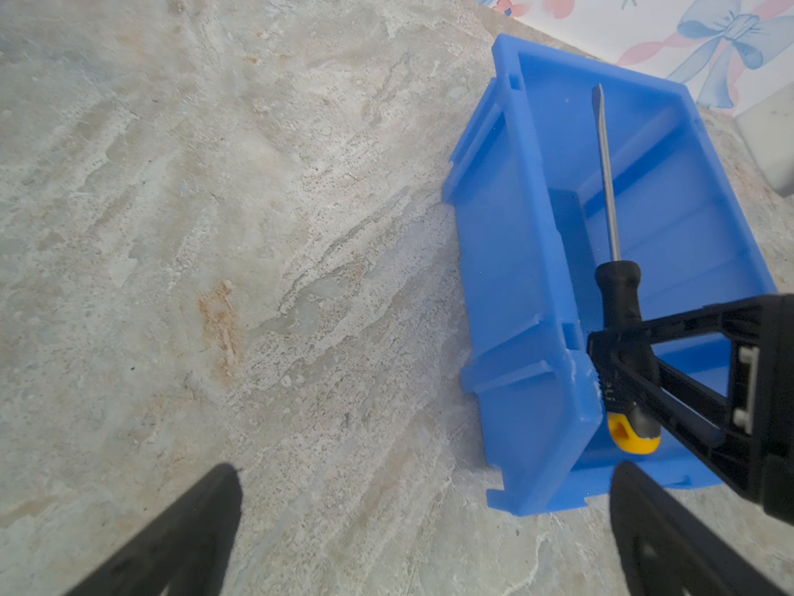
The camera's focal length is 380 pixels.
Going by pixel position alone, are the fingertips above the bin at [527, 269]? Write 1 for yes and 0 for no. 0
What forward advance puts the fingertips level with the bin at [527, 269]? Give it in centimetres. 10.6
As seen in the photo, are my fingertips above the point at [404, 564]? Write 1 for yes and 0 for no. 1
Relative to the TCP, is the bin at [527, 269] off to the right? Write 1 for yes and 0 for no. 1
